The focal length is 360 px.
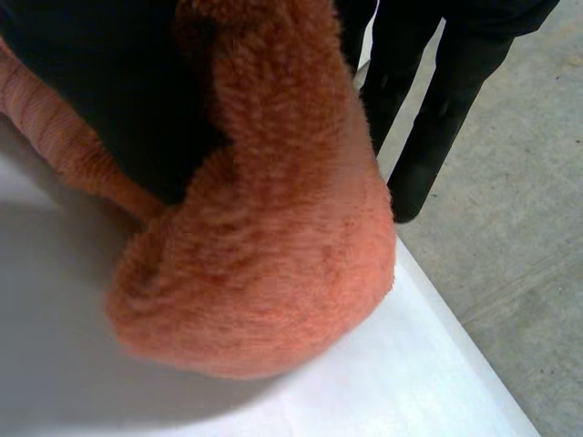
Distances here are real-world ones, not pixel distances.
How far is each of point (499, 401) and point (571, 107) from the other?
476mm

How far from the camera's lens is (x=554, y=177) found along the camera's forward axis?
570 millimetres

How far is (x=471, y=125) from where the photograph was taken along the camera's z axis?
0.666m

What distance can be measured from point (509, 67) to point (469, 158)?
18.4 cm

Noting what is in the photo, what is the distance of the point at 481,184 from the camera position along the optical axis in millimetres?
631

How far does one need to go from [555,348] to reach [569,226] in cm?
18.4

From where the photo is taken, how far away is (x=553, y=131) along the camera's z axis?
1.924 feet

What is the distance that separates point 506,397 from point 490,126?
447 millimetres

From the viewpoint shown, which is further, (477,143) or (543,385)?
(477,143)

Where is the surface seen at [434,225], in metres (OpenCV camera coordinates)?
(0.269, 0.018, 0.661)

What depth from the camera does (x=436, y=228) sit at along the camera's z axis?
2.152ft

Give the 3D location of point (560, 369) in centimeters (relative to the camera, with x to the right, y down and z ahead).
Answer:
(38.9, 22.0, 50.8)

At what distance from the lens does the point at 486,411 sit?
0.353 m

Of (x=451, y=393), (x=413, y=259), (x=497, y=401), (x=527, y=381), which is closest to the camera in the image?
(x=451, y=393)

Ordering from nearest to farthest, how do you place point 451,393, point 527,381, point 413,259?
point 451,393 → point 527,381 → point 413,259

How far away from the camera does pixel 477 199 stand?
24.72 inches

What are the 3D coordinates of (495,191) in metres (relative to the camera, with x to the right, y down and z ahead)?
(0.356, -0.041, 0.615)

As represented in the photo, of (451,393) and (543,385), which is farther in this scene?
(543,385)

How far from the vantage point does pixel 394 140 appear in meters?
0.751

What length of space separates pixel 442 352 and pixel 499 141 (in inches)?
17.25

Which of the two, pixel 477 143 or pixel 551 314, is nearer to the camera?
pixel 551 314

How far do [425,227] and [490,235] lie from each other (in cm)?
10.8

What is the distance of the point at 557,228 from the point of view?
0.551 meters
